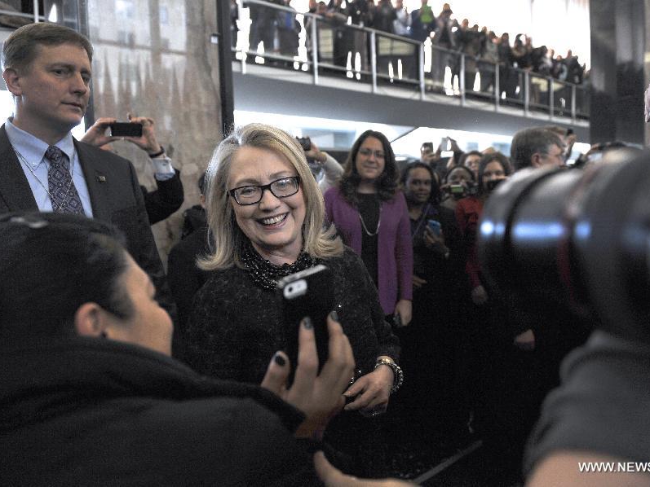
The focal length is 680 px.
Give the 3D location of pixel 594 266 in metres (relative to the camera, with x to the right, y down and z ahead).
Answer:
(0.17, 0.02, 0.44)

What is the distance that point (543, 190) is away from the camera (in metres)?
0.54

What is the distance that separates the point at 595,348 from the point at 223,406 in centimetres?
46

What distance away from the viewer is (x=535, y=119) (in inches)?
567

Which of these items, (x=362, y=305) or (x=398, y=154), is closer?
(x=362, y=305)

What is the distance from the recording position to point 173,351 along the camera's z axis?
1.10m

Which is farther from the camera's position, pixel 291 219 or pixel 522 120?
pixel 522 120

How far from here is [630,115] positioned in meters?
5.86

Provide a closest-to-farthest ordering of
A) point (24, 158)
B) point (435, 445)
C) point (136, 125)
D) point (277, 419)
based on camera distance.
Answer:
point (277, 419)
point (24, 158)
point (136, 125)
point (435, 445)

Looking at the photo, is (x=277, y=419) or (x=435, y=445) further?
(x=435, y=445)

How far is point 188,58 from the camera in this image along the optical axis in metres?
3.81

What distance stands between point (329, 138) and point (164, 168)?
1066cm

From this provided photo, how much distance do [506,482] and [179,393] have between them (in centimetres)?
237

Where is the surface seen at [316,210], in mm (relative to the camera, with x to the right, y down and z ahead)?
(-21, -86, 1782)

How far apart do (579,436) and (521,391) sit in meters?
2.33

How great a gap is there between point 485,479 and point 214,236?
189 cm

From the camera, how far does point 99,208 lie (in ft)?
7.10

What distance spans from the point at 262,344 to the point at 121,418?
0.79 m

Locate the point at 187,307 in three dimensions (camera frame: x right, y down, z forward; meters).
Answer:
(-0.50, 0.23, 2.49)

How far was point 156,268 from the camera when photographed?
228 centimetres

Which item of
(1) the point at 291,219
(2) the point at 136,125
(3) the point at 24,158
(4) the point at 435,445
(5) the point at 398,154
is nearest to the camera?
(1) the point at 291,219

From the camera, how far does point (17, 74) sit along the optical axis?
2166mm

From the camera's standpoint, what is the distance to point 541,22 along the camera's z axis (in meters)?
18.2
